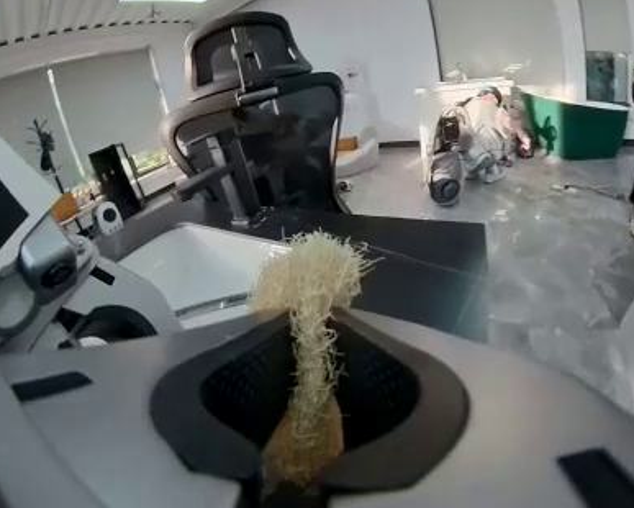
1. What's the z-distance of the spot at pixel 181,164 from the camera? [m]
Around 0.56 metres
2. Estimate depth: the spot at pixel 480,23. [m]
Around 1.63 metres
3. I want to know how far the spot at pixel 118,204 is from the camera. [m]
Around 2.96 metres
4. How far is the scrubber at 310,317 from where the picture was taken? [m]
Around 0.10 metres
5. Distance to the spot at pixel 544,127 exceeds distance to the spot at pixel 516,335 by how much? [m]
Around 0.82 metres
